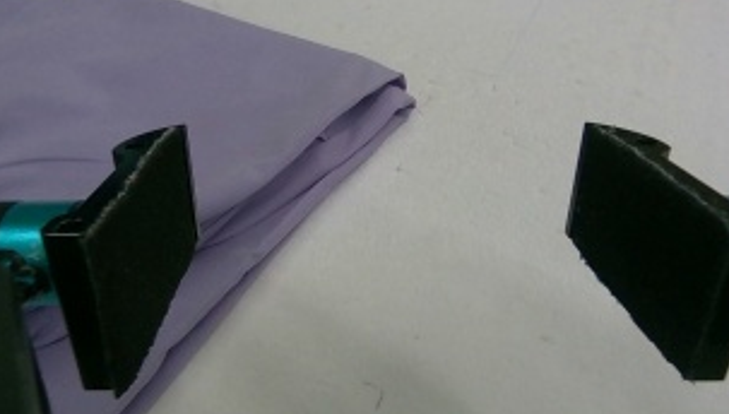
Question: What's the distance from my viewpoint to the spot at (530, 268)?
[A] 69.3 cm
[B] 17.6 cm
[C] 34.9 cm
Answer: [B] 17.6 cm

Question: Range to the spot at (472, 268)?
[A] 10.3 cm
[B] 17.6 cm
[C] 6.0 cm
Answer: [B] 17.6 cm

Question: So which is further, the spot at (75, 213) or the spot at (571, 386)?
[A] the spot at (571, 386)
[B] the spot at (75, 213)
Answer: [A] the spot at (571, 386)

Question: What is the depth value of the spot at (246, 116)?
[A] 21.8 cm
[B] 10.4 cm
Answer: [A] 21.8 cm

